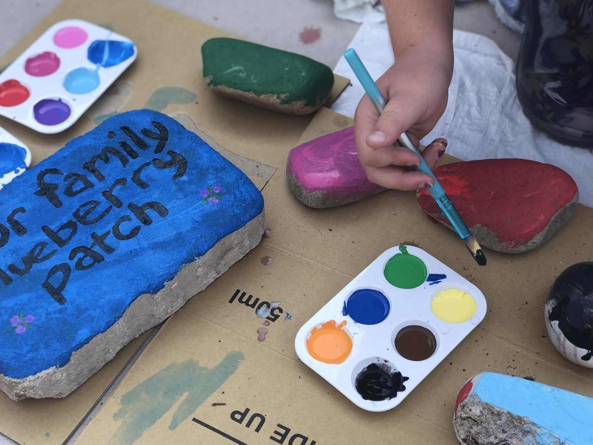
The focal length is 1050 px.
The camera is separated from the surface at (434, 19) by 762 millimetres.
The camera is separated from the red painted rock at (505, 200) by 776 millimetres.
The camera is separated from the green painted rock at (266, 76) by 854 millimetres.
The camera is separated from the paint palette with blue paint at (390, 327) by 736 millimetres.
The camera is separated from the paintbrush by 721 millimetres.
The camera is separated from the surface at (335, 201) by 806 millimetres.
